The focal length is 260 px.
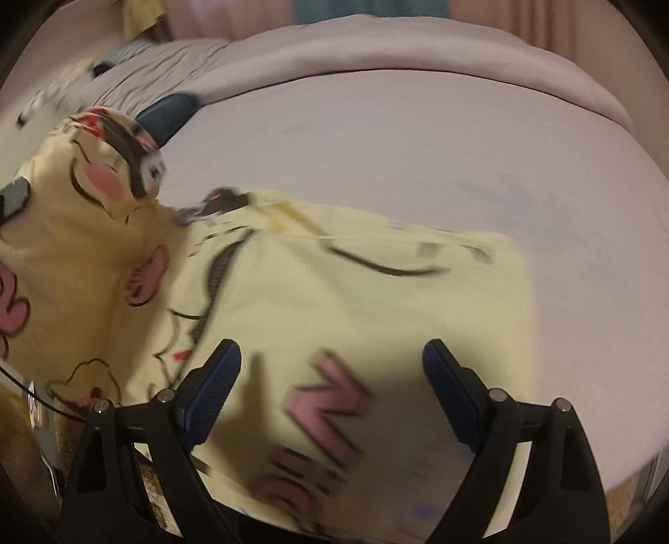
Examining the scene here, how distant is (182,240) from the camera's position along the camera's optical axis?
194mm

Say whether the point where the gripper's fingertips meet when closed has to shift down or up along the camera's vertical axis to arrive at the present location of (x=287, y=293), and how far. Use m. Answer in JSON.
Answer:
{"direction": "up", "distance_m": 0.025}

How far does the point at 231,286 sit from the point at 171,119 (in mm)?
523

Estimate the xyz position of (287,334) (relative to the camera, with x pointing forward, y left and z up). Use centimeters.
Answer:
(13.7, 2.6, -3.3)

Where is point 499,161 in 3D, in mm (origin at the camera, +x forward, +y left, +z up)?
(191, -157, 108)

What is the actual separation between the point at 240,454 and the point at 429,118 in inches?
14.11

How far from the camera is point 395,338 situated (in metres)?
0.126

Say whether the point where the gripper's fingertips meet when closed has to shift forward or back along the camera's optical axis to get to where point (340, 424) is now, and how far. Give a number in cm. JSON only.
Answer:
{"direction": "back", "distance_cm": 2.0}

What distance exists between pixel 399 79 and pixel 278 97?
0.226 m

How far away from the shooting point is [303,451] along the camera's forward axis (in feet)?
0.340

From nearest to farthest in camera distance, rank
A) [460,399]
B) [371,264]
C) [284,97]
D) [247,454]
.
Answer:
[460,399]
[247,454]
[371,264]
[284,97]

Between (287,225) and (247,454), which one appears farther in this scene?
(287,225)

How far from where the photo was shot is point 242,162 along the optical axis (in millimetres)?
268

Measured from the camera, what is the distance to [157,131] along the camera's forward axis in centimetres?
38.3

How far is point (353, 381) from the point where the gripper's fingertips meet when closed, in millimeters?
20

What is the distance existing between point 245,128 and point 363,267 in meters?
0.326

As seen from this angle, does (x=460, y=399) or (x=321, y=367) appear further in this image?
(x=321, y=367)

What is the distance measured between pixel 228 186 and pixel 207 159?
0.109 metres

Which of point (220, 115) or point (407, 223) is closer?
point (407, 223)

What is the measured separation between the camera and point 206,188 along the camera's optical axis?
0.254 metres

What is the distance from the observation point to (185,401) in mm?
65

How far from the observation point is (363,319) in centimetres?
13.5

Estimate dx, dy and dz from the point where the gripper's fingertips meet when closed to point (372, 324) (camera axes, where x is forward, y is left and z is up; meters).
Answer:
(0.003, -0.019, 0.010)

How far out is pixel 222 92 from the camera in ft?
1.568

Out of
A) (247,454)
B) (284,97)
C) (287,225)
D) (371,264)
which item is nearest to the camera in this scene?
(247,454)

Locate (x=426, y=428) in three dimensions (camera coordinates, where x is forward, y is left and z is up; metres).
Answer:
(0.100, -0.044, -0.073)

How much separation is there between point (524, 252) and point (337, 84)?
427mm
